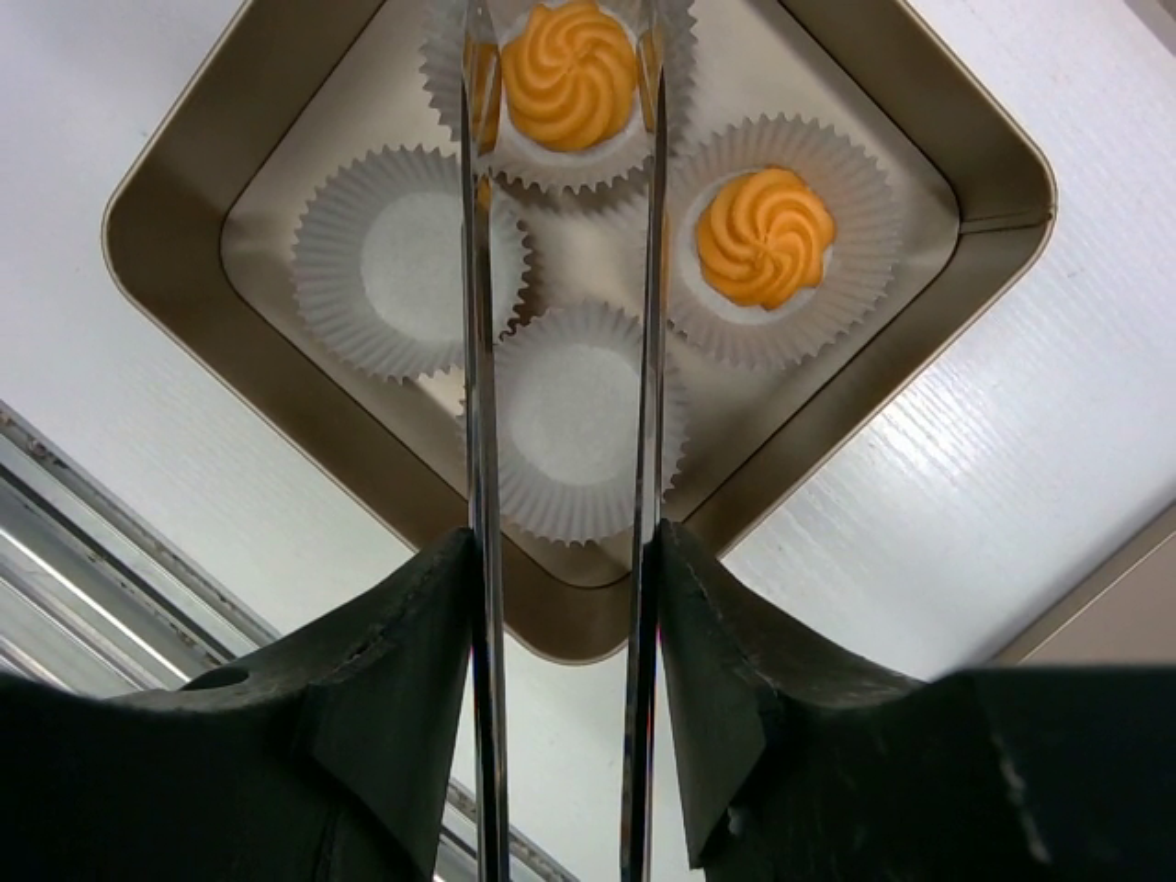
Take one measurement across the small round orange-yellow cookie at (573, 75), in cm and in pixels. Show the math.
Actual span ≈ 3.9 cm
Opposite edges: (506, 84), (637, 68)
Apparent span = √((637 − 506)² + (84 − 68)²) = 132 px
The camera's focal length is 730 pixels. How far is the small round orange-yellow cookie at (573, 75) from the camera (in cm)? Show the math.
Depth = focal length × actual span ÷ apparent span = 730 × 3.9 ÷ 132 = 21.6 cm
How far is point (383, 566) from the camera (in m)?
0.27
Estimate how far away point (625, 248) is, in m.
0.23
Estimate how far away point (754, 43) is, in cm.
21.5
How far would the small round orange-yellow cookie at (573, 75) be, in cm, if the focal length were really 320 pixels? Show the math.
Depth = focal length × actual span ÷ apparent span = 320 × 3.9 ÷ 132 = 9.5 cm
